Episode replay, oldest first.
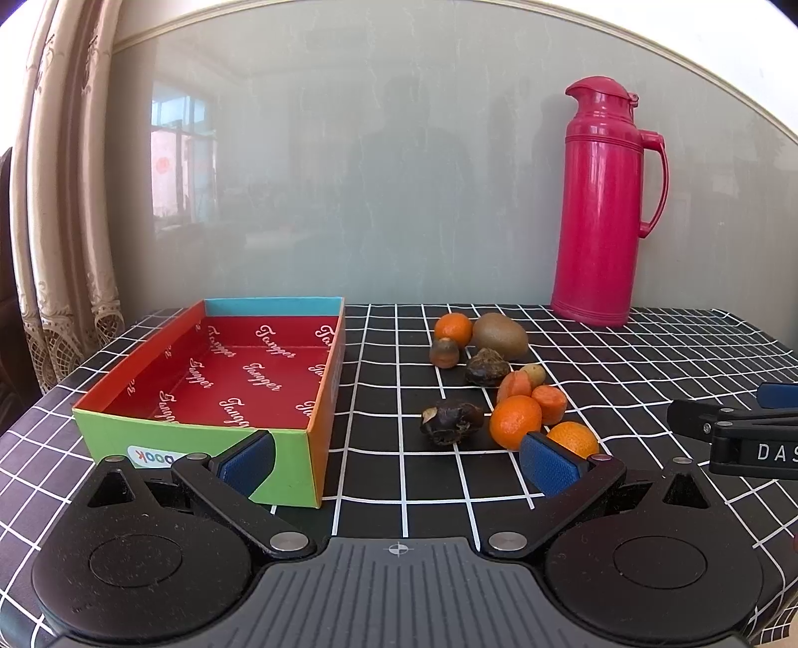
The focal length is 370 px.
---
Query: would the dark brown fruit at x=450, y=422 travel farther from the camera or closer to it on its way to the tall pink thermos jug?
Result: farther
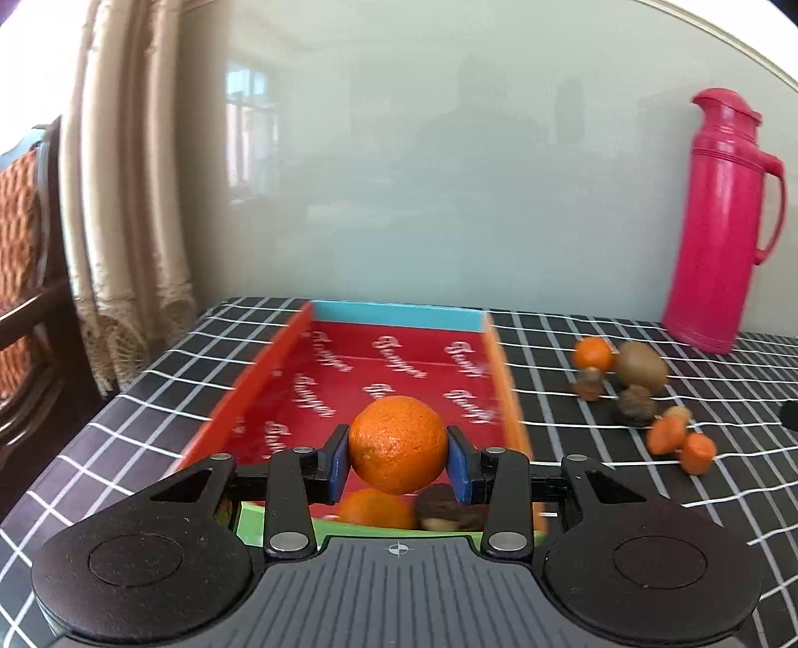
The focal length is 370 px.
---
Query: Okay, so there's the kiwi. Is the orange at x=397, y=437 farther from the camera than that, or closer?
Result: closer
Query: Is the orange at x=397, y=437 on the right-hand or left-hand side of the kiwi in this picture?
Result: left
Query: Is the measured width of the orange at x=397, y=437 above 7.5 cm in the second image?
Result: no
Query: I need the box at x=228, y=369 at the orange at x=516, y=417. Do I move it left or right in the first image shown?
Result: right
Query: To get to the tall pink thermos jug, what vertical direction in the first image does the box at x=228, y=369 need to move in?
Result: up
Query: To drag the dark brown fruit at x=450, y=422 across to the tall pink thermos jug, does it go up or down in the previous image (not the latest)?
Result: up
